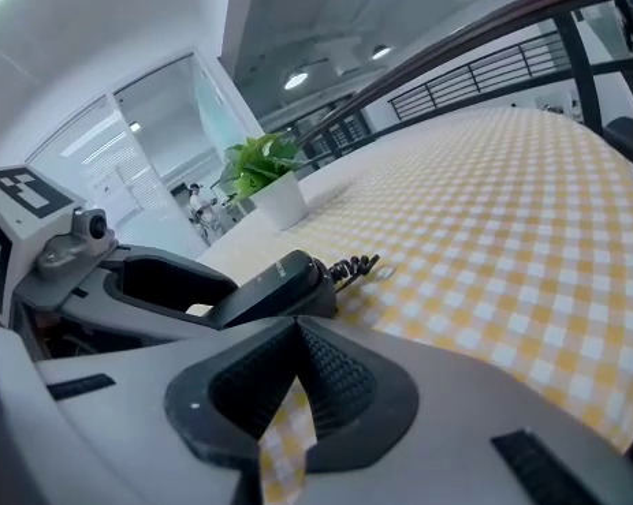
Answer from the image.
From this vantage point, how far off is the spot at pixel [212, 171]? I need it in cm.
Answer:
381.0 cm
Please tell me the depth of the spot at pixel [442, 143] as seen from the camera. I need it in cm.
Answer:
33.5 cm
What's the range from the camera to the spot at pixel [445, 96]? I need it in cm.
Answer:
427.9 cm
